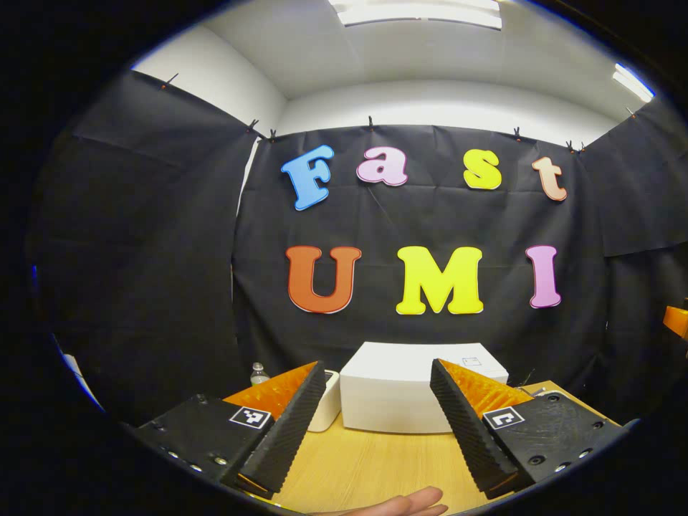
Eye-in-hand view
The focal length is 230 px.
camera range to pixel [527, 216] (cm) ... 74
pixel [533, 400] camera range (cm) ... 5
camera proximity pixel [355, 373] vs pixel [490, 254] ... pixel [355, 373]
depth to pixel [196, 213] (cm) ... 79
pixel [495, 287] depth (from camera) (cm) ... 74
estimated depth of pixel [354, 158] (cm) ... 98
